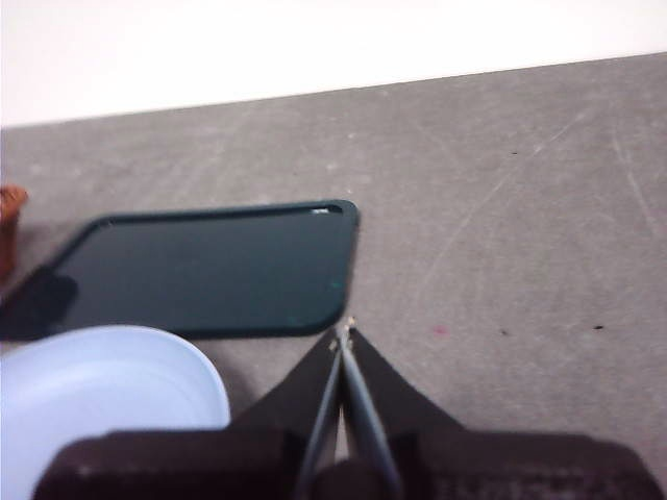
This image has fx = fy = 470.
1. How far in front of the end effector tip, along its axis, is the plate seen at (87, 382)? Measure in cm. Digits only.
12.0
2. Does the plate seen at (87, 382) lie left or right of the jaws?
left
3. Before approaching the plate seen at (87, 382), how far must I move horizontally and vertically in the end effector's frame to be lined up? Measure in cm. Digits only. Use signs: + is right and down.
[-14.6, 9.7]
